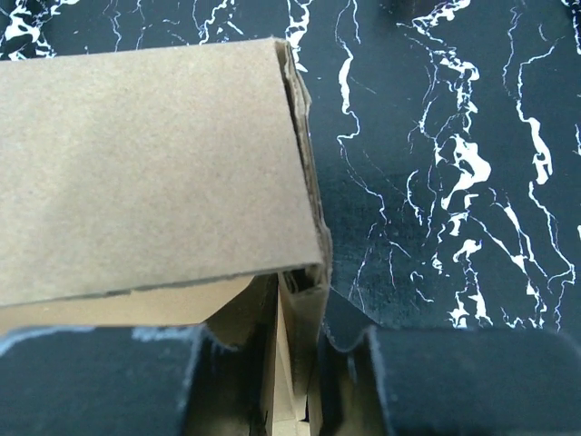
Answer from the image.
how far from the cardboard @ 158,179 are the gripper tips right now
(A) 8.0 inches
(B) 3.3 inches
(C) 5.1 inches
(B) 3.3 inches

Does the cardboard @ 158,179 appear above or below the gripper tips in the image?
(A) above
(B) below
(A) above

